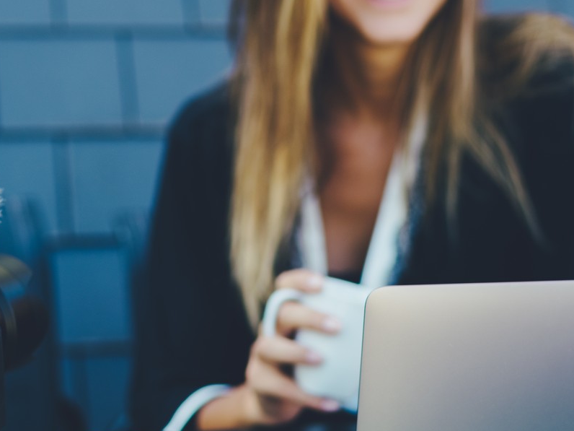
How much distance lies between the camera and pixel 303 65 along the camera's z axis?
162 cm

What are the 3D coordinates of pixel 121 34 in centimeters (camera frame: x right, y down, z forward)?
(-32, -35, 206)

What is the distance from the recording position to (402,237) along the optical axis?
1.64 metres

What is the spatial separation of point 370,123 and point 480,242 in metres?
0.29

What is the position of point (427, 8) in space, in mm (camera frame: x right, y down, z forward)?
(222, -325, 1623)

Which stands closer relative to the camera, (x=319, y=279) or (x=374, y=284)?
(x=319, y=279)

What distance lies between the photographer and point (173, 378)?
5.05 feet

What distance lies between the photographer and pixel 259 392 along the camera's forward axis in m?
1.16

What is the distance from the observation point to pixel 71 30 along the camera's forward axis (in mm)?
2045

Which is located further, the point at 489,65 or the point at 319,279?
the point at 489,65

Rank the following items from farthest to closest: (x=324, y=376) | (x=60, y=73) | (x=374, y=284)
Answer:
(x=60, y=73), (x=374, y=284), (x=324, y=376)

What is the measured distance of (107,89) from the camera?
2.06m

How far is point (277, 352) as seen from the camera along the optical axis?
3.38 feet

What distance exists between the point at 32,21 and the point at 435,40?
2.66ft

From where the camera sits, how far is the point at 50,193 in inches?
80.3

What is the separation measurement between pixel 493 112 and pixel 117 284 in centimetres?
83

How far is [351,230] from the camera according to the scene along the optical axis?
5.68 feet

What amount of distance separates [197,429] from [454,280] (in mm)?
593

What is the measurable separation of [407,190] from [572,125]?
34 centimetres

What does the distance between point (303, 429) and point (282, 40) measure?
0.69 meters

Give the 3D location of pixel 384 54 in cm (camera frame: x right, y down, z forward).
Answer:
(16, -27, 173)

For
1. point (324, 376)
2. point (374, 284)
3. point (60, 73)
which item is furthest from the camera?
point (60, 73)
